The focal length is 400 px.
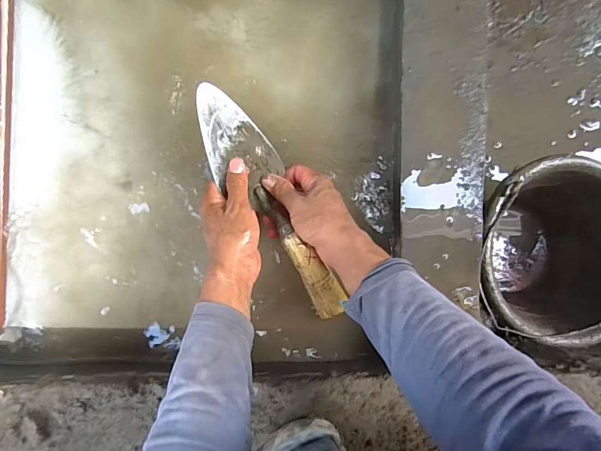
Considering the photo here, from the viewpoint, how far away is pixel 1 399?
46.5 centimetres

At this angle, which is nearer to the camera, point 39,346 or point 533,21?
point 39,346

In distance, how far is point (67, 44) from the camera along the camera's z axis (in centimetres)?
54.7

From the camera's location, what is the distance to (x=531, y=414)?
0.263 metres

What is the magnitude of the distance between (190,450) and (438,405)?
20.4cm

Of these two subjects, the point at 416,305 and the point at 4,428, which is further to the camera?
the point at 4,428

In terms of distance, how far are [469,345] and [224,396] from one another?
0.219m

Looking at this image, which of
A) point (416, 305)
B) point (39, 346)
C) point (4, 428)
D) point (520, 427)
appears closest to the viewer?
point (520, 427)

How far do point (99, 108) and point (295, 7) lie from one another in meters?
0.304

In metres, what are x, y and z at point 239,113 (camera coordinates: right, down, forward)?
(-0.071, -0.132, 0.478)

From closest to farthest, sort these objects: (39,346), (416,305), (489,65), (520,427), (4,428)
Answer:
(520,427)
(416,305)
(4,428)
(39,346)
(489,65)

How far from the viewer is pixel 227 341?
0.400m

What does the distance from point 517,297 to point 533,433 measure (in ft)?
1.643

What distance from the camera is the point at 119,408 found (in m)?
0.472

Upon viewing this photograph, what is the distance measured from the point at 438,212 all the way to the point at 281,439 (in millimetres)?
325

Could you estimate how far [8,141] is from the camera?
0.535 m

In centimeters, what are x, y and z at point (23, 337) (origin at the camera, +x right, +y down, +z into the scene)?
(-35.7, 14.5, 53.4)

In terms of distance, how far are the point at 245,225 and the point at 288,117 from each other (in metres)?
0.185

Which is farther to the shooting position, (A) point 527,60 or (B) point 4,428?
(A) point 527,60

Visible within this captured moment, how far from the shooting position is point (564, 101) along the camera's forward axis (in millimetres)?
716

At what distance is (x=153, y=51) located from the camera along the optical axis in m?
0.532

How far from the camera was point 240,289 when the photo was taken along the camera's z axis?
43.3cm

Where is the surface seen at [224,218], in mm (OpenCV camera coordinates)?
(-83, -8, 448)
